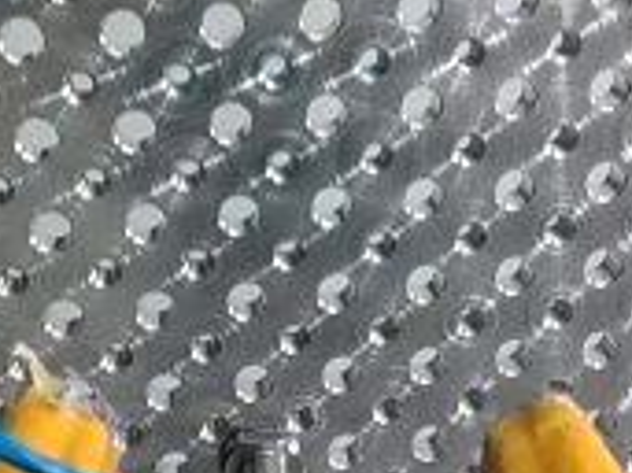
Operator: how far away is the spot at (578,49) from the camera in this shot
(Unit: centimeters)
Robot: 23.6cm
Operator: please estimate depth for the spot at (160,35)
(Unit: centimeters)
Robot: 22.4cm
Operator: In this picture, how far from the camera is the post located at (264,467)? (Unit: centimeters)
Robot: 24.5cm
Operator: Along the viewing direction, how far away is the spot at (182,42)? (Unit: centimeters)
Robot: 22.5cm
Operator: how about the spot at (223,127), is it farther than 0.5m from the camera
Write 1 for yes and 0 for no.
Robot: 0
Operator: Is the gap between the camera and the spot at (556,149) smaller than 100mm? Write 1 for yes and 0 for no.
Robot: 0
